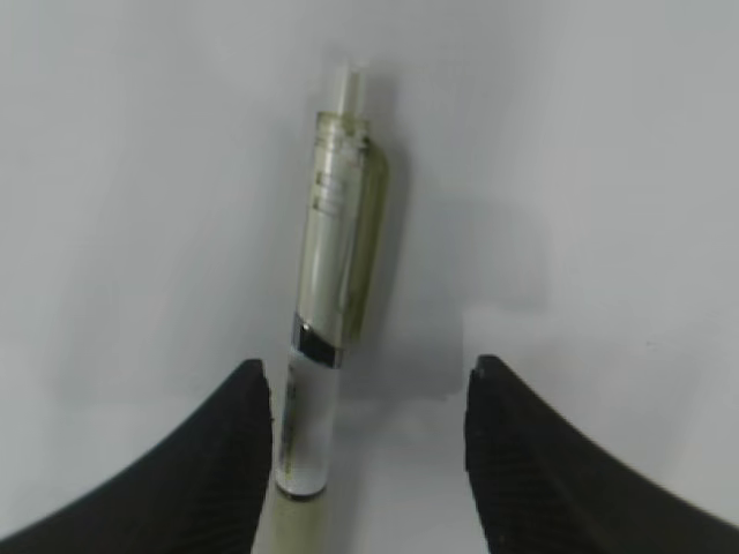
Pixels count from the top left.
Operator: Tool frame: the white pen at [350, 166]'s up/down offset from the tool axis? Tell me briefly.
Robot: Should be 4.4 cm up.
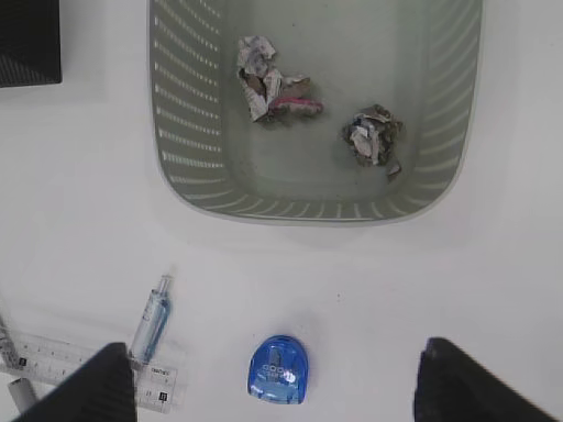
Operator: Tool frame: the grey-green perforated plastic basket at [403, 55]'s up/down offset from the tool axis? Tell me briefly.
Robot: Should be 4.0 cm up.
